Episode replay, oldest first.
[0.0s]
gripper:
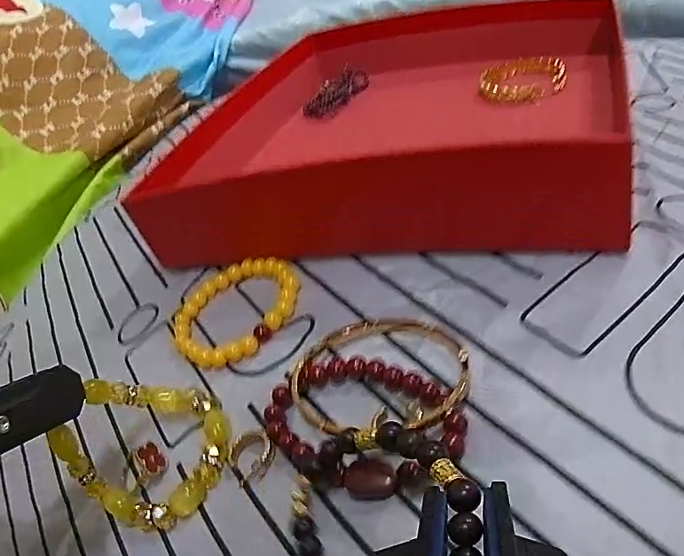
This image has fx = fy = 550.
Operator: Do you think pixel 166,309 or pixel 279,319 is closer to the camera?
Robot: Pixel 279,319
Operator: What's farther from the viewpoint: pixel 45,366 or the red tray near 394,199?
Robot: Pixel 45,366
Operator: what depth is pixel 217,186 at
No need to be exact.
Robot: ~24 cm
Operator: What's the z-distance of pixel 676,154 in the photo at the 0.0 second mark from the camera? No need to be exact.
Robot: ~23 cm
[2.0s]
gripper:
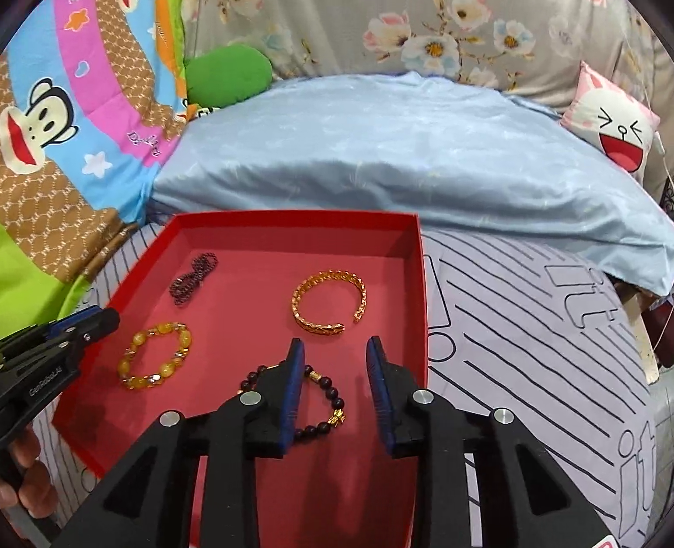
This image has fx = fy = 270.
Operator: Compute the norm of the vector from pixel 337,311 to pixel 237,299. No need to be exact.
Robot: ~9 cm
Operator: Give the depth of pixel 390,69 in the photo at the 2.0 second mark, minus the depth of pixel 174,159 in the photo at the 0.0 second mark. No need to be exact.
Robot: 49 cm
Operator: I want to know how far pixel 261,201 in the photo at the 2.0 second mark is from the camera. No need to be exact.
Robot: ~37 cm
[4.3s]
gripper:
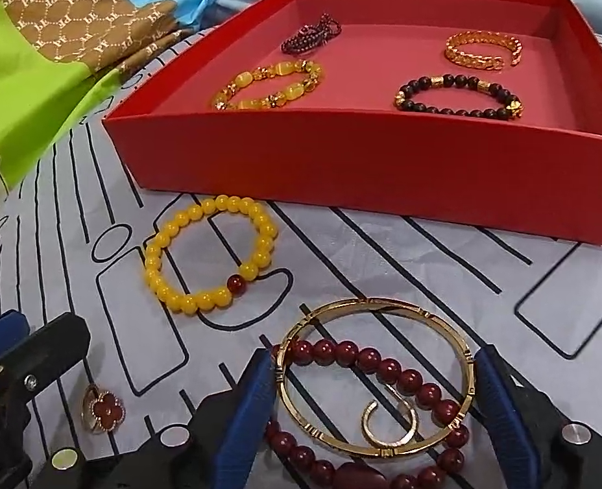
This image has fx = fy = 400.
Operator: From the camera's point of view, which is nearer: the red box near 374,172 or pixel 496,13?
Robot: The red box near 374,172
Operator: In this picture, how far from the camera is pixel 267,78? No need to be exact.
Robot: ~28 cm
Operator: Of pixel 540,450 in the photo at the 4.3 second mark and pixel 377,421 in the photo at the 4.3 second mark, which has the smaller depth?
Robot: Pixel 540,450 in the photo at the 4.3 second mark
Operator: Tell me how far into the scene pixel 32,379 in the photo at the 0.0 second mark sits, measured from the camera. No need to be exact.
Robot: ~16 cm
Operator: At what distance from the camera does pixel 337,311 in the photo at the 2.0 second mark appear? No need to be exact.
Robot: ~20 cm
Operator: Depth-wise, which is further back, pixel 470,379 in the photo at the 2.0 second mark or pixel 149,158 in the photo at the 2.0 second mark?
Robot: Pixel 149,158 in the photo at the 2.0 second mark
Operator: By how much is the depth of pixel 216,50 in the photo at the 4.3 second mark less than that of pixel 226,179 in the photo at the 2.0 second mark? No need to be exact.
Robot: 10 cm
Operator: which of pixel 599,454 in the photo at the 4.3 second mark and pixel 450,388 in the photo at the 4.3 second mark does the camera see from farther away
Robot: Pixel 450,388 in the photo at the 4.3 second mark
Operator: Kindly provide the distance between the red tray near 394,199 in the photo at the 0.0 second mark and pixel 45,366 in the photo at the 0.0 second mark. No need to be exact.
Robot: ~22 cm
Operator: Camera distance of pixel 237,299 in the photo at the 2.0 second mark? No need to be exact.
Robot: ~22 cm
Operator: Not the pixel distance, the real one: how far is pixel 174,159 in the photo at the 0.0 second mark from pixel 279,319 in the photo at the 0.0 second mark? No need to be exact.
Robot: ~14 cm
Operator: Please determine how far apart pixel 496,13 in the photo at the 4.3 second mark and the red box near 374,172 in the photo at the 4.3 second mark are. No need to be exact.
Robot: ~24 cm
